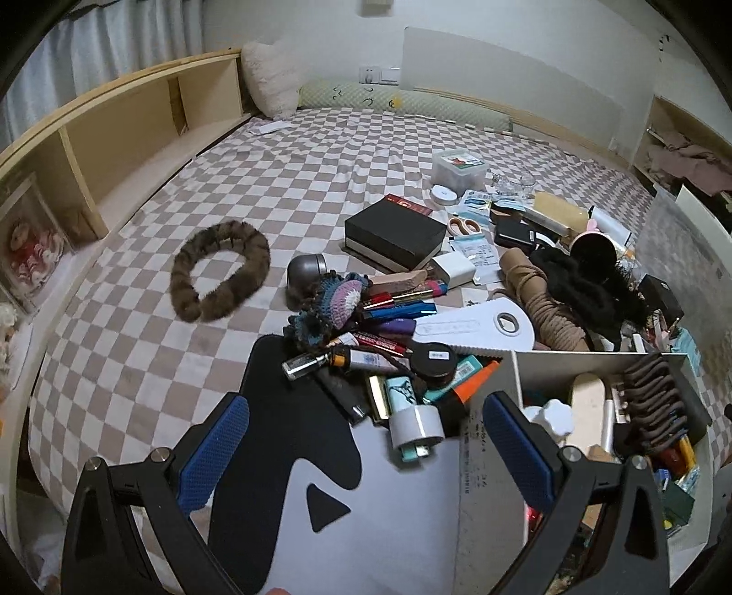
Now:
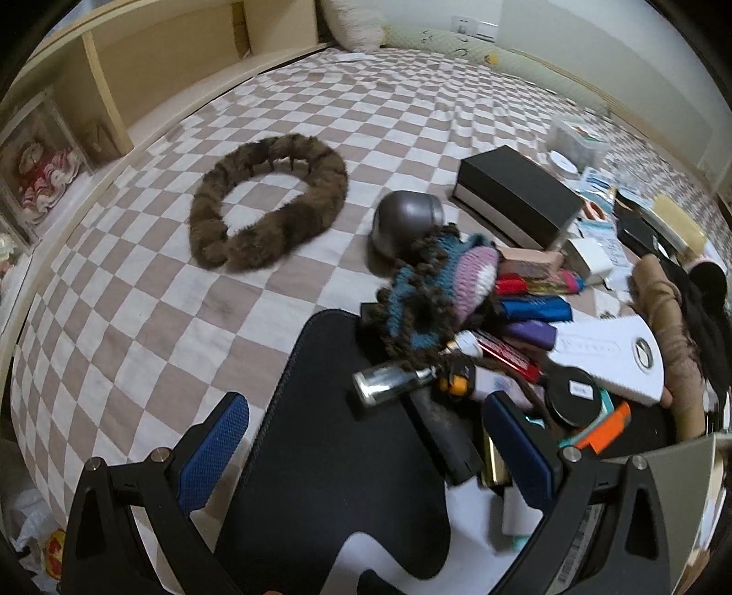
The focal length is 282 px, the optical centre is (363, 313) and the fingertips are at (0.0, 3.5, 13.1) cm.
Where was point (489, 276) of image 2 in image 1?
[354, 297]
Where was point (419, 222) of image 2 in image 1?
[311, 273]
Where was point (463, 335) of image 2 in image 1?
[344, 335]
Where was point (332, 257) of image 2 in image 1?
[265, 304]
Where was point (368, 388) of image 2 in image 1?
[290, 370]
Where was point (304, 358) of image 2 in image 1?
[255, 363]
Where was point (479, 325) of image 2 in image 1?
[357, 328]
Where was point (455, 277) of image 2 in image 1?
[331, 301]
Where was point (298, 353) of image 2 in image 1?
[251, 361]
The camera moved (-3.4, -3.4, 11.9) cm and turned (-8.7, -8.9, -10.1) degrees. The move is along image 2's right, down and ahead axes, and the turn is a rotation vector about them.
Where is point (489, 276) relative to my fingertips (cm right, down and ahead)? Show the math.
Match in image 1: (354, 297)
Lens distortion: too large to triangulate
Depth by eye ≈ 15.4 cm
Right of the camera ≈ 7.4 cm
Down from the camera ≈ -2.2 cm
Offset = (right, down, depth) − fingertips = (7.4, -2.2, 15.4) − (0.0, 3.5, 13.1) = (7.4, -5.7, 2.3) cm
If I closed now, would that point be between the fingertips? no
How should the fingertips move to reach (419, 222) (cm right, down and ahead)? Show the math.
Match in image 1: (311, 273)
Lens distortion: too large to triangulate
Depth by eye ≈ 17.3 cm
Right of the camera ≈ 3.6 cm
Down from the camera ≈ -5.9 cm
Offset = (right, down, depth) − fingertips = (3.6, -5.9, 17.3) − (0.0, 3.5, 13.1) = (3.6, -9.4, 4.2) cm
If I closed now, would that point be between the fingertips? no
